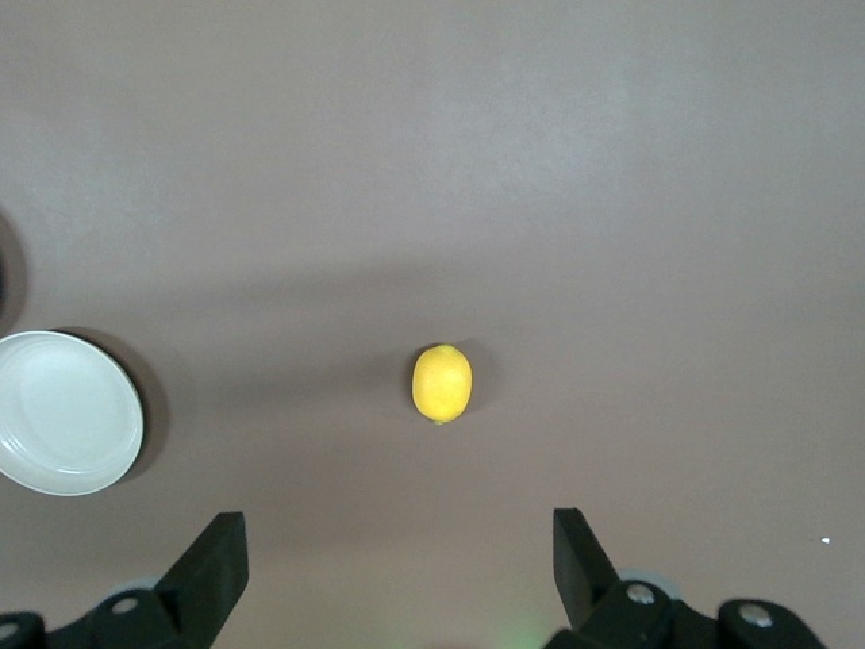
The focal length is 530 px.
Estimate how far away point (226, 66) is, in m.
0.525
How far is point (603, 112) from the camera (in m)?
0.527
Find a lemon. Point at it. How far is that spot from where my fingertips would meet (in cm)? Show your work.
Where the fingertips would meet: at (401, 517), depth ≈ 16.4 cm
Lemon: at (442, 384), depth ≈ 53.9 cm
Forward = object depth − fingertip depth = 53.9 − 16.4 = 37.5 cm
Right of the fingertips ≈ 1.8 cm
Down from the fingertips ≈ 0.0 cm
Distance = √(forward² + right² + down²) = √(37.5² + 1.8² + 0.0²) = 37.5 cm
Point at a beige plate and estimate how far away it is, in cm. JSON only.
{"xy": [65, 411], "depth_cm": 60.8}
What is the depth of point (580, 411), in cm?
60.1
